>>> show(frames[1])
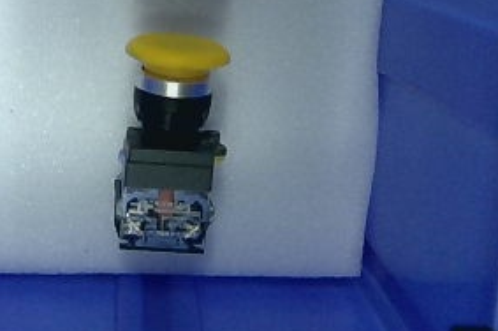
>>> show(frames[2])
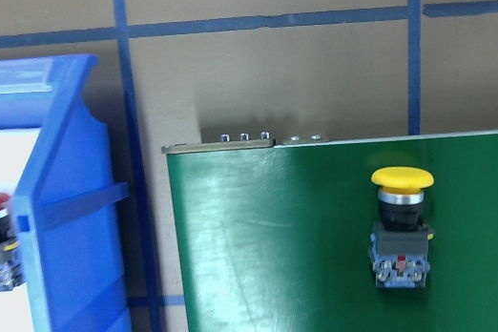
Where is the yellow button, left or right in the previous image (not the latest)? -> left
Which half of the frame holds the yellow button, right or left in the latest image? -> right
